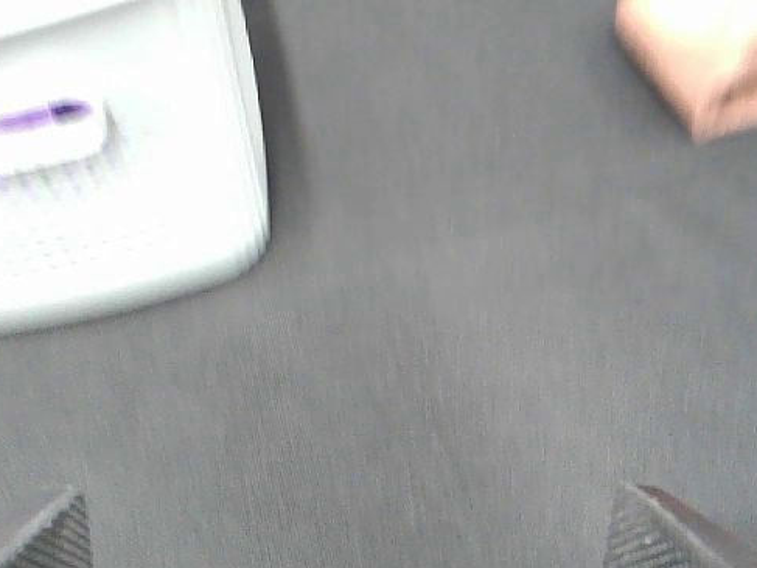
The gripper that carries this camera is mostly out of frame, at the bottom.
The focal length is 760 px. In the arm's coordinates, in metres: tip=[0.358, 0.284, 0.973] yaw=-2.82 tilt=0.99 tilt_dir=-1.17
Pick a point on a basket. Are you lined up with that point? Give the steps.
Basket: at (72, 173)
Spot straight below the gripper: below the picture
Offset right in the picture ≈ -0.139 m
Offset up in the picture ≈ 0.227 m
Picture right, in the arm's axes = (cos(yaw), sin(yaw)) = (cos(-2.82), sin(-2.82)) = (-0.949, -0.316)
Picture up, in the arm's axes = (-sin(yaw), cos(yaw)) = (0.316, -0.949)
Move = offset right · picture right + offset up · picture up = -0.139 · (-0.949, -0.316) + 0.227 · (0.316, -0.949) = (0.204, -0.171) m
New position = tip + move = (0.358, 0.284) + (0.204, -0.171) = (0.562, 0.113) m
Distance to move = √(0.204² + (-0.171)²) = 0.266 m
Lined up (within 0.02 m)? 0.266 ≥ 0.02, so no
